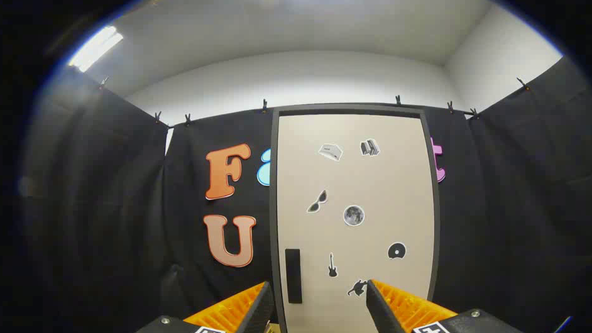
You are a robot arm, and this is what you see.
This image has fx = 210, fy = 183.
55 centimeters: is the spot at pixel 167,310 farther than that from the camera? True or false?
True.

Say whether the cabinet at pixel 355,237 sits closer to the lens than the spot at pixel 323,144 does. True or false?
True.

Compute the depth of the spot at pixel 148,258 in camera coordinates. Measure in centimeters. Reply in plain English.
The estimated depth of the spot at pixel 148,258 from the camera is 82.1 centimeters.

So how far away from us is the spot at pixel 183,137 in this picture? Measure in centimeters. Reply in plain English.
The distance between the lens and the spot at pixel 183,137 is 120.9 centimeters.

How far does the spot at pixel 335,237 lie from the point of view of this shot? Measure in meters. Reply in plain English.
Relative to the camera, the spot at pixel 335,237 sits at a depth of 0.344 meters.

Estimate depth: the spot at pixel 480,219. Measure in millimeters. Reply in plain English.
The estimated depth of the spot at pixel 480,219 from the camera is 711 millimeters.

